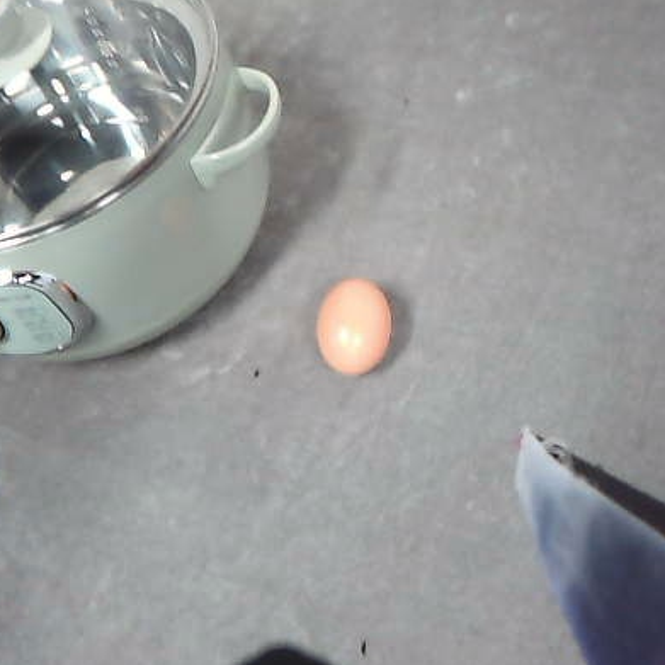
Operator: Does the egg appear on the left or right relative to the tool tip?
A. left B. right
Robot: B.
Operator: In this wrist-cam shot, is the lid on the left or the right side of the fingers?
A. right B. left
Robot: B.
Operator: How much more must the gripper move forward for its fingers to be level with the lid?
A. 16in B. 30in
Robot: A.
